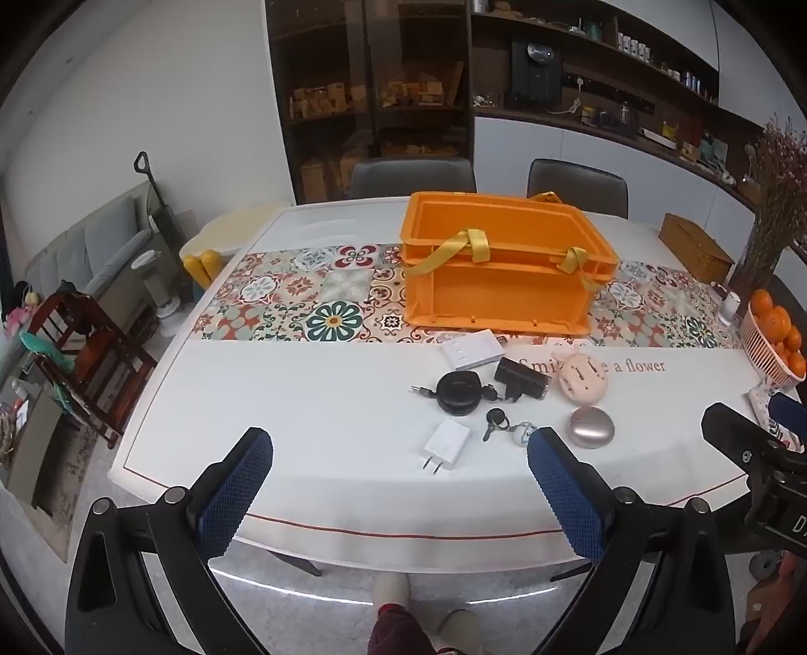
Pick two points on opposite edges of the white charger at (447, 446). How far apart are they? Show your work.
Actual span ~ 3.5 cm
Endpoints: (430, 437), (460, 453)
Span in pixels = sqrt((460 - 430)**2 + (453 - 437)**2) = 34 px
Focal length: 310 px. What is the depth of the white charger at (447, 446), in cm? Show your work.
Depth = focal length * actual span / span in pixels = 310 * 3.5 / 34 = 31.9 cm
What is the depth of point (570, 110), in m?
1.138
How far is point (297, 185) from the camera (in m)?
1.349
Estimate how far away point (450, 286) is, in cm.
40.9
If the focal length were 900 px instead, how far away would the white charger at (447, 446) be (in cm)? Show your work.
Depth = focal length * actual span / span in pixels = 900 * 3.5 / 34 = 92.6 cm
